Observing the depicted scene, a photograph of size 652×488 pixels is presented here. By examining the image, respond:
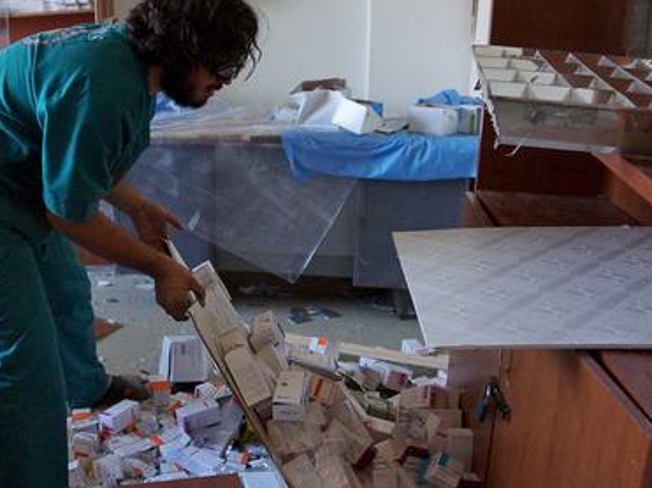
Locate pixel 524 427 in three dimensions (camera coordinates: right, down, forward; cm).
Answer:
(36, 33, 152)

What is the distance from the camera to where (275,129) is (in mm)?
3361

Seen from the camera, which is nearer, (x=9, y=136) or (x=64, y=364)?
(x=9, y=136)

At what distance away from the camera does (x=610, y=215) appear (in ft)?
6.31

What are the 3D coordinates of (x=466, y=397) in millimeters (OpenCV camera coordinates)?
(345, 381, 2062)

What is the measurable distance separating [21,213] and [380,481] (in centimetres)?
100

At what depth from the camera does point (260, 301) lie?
3501 millimetres

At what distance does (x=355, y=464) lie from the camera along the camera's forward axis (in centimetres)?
193

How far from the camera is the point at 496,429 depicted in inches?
67.9

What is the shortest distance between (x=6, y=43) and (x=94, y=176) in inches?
112

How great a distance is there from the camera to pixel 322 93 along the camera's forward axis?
3.56 metres

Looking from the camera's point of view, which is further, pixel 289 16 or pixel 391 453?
pixel 289 16

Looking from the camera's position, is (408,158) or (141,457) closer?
(141,457)

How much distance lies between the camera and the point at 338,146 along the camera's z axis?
10.6 ft

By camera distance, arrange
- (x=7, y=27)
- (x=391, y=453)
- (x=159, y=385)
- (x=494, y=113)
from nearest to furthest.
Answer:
(x=494, y=113) → (x=391, y=453) → (x=159, y=385) → (x=7, y=27)

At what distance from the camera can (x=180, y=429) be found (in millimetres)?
2311

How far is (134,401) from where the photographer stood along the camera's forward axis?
2.43m

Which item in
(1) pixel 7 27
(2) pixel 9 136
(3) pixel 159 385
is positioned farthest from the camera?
(1) pixel 7 27

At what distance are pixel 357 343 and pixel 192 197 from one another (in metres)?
0.93

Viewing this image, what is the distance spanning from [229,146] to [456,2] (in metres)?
1.37

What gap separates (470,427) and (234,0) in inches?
44.8

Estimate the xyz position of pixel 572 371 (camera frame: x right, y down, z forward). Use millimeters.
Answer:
(368, 192, 1271)

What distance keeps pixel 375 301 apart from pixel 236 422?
4.43 feet
